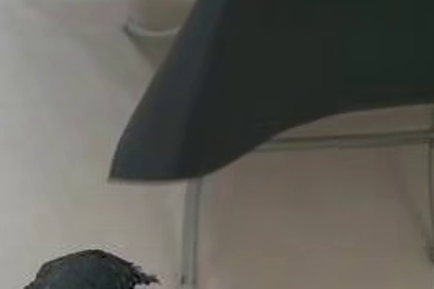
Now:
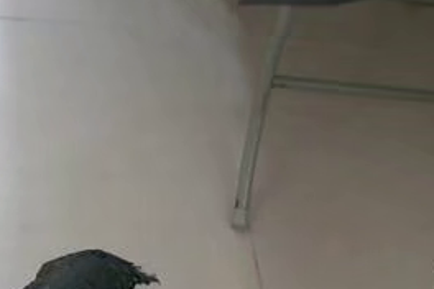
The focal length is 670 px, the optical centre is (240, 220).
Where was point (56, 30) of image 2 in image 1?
out of view
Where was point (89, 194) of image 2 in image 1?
out of view
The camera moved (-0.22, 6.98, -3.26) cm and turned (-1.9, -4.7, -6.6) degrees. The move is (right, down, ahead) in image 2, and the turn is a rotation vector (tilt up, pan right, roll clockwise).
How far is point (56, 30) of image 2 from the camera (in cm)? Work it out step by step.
In image 1: out of view, so can't triangulate
Depth by eye ≈ 100.4 cm
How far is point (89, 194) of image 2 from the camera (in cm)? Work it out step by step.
In image 1: out of view, so can't triangulate
Depth by eye ≈ 90.6 cm
